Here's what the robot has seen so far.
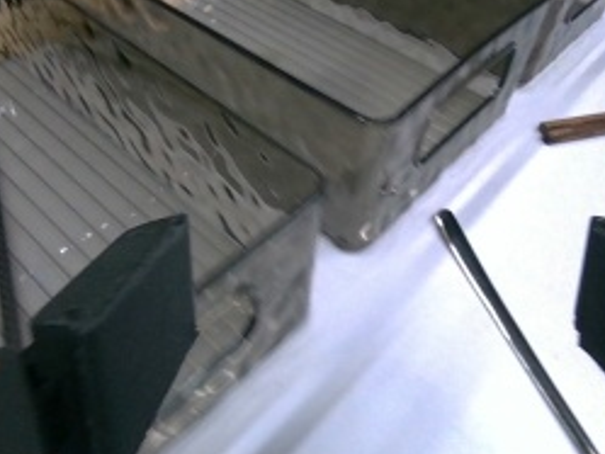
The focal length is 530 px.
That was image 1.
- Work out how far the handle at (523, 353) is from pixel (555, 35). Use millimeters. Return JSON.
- {"result_mm": 200}
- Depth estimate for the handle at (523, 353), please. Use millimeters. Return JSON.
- {"result_mm": 211}
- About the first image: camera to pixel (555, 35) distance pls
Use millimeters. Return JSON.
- {"result_mm": 303}
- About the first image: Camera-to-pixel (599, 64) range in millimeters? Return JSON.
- {"result_mm": 346}
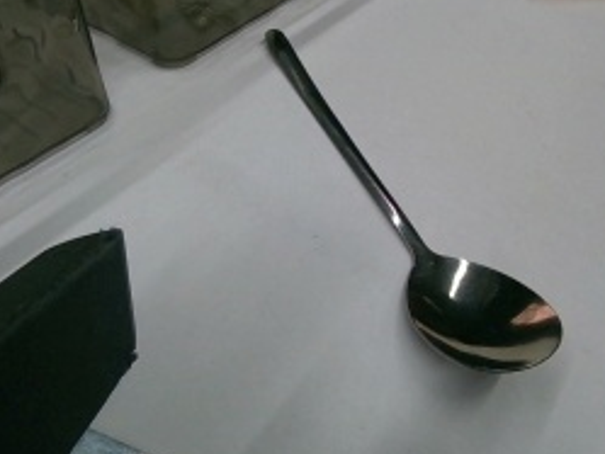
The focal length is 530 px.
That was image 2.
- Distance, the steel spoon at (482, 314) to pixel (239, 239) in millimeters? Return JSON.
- {"result_mm": 80}
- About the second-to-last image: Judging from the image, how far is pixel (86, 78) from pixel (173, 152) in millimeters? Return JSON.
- {"result_mm": 65}
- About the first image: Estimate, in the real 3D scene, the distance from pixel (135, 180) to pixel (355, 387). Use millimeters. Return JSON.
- {"result_mm": 143}
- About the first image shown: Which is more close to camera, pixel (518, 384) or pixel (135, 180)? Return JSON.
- {"result": "pixel (518, 384)"}
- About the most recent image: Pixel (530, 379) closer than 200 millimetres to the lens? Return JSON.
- {"result": true}
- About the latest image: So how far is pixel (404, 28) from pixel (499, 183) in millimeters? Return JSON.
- {"result_mm": 107}
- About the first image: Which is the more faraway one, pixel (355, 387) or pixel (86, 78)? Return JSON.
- {"result": "pixel (86, 78)"}
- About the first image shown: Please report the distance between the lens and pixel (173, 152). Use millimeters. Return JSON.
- {"result_mm": 231}
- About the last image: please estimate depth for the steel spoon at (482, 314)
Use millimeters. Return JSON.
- {"result_mm": 146}
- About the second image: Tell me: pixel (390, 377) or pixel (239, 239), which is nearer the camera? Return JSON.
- {"result": "pixel (390, 377)"}
